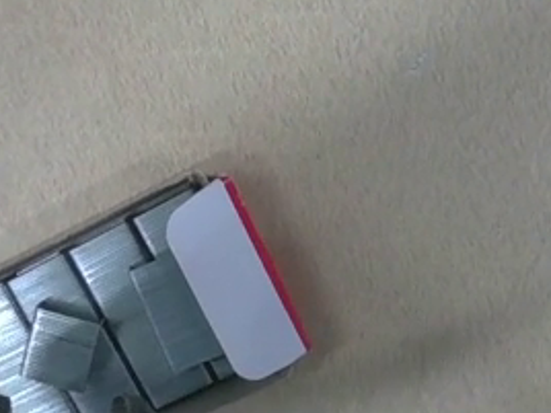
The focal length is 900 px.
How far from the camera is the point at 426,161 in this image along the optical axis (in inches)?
6.84

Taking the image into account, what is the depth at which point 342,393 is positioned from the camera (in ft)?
0.58

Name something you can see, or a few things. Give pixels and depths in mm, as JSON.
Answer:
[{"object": "staple tray", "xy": [227, 286], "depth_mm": 156}, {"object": "staples", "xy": [107, 286], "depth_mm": 162}]

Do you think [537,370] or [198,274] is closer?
[198,274]

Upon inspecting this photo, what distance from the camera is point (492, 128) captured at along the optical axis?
0.17 m

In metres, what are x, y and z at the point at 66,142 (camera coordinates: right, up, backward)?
(-0.039, 0.012, -0.166)

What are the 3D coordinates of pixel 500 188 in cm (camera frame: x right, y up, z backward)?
(3.9, 0.3, -17.6)

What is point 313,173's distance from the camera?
172 millimetres

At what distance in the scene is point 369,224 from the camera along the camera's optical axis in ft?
0.57

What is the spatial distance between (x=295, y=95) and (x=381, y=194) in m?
0.02

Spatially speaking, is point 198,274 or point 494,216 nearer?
point 198,274

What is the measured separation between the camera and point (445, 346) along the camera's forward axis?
0.18 m

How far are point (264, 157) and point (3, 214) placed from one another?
0.165 ft

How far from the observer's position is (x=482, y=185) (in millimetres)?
175

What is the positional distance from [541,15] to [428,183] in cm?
3.3

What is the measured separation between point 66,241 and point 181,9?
46 mm

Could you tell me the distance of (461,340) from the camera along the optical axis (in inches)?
7.01
